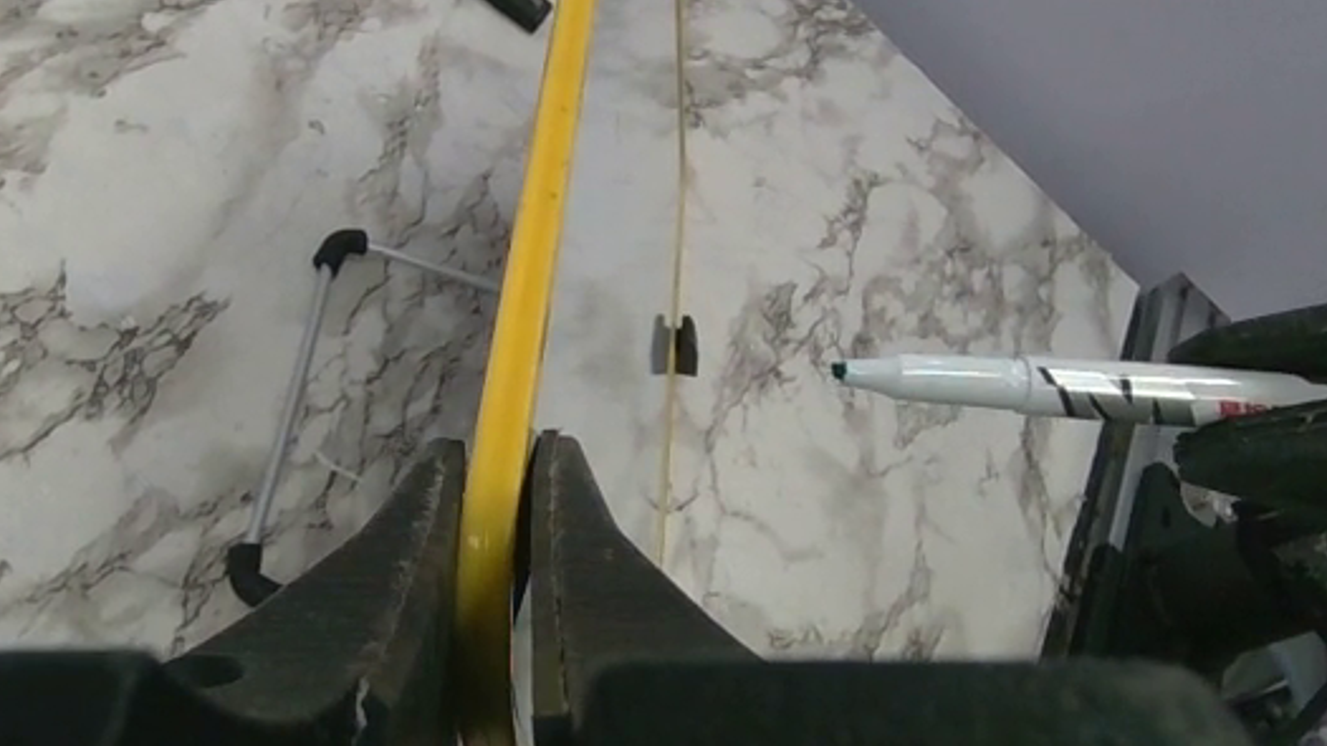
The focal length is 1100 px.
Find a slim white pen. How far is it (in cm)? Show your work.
Position in the image: (1143, 393)
Edge pixels: (832, 371), (1298, 404)
Apparent size = √((1298 − 832)² + (404 − 371)²) = 467 px
Physical size ≈ 7.5 cm
Distance = focal length × physical size ÷ apparent size = 1100 × 7.5 ÷ 467 = 17.7 cm
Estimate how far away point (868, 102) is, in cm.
72.7
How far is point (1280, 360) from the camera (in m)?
0.18
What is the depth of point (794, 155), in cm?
65.1
